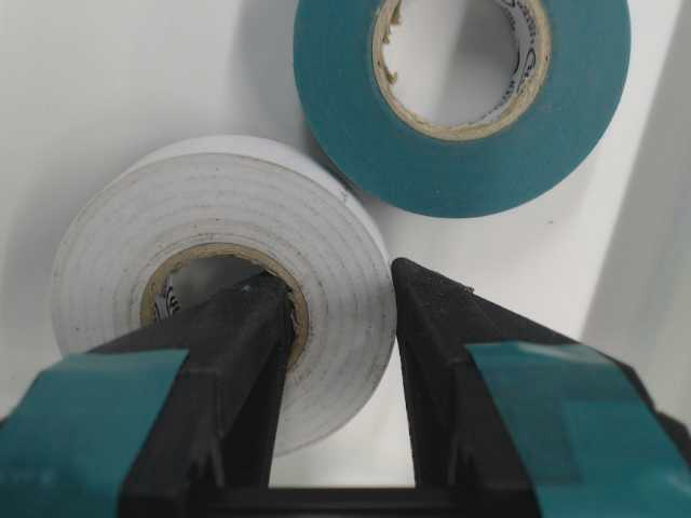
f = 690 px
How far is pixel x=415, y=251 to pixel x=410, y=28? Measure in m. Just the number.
0.053
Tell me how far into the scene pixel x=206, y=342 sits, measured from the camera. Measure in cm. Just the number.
10.3
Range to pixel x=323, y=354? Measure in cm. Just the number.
14.2
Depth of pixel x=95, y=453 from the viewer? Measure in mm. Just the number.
74
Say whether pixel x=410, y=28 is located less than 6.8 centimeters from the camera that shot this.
nope
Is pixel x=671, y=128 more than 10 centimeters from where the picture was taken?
yep
